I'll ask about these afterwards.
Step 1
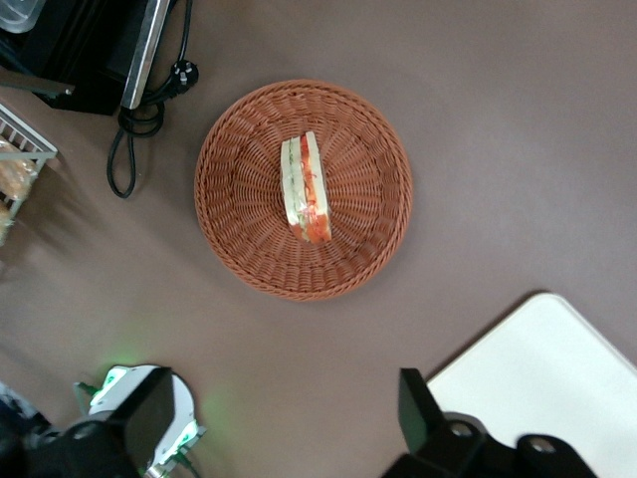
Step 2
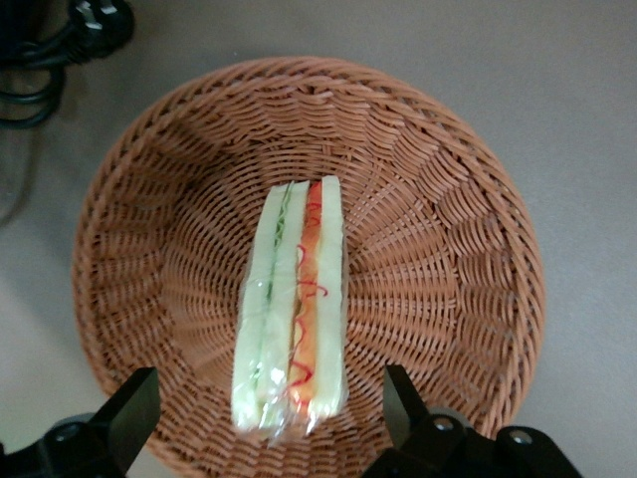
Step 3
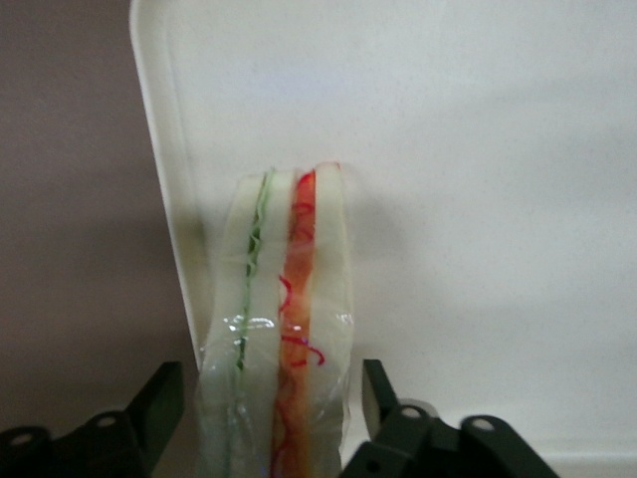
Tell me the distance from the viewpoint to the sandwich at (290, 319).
145 mm
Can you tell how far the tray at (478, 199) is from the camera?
178 mm
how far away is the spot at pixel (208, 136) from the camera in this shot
182 mm
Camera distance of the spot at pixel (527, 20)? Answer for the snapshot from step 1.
488 mm
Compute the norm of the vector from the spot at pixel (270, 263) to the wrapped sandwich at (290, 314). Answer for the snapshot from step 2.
31 mm
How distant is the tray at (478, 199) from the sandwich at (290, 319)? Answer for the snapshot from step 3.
103 mm
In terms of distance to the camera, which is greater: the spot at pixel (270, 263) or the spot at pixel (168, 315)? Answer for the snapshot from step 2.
the spot at pixel (168, 315)
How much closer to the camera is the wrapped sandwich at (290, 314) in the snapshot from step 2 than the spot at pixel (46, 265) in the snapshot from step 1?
471 mm
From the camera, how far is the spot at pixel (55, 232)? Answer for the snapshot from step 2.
321 mm
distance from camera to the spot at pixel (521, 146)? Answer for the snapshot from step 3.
171 mm
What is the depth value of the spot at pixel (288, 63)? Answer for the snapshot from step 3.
171 mm
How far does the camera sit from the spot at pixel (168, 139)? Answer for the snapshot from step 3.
184 mm
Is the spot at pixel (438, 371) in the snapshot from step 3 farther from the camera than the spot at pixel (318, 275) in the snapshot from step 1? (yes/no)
no
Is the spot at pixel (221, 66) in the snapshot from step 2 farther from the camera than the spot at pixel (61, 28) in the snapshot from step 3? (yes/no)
yes
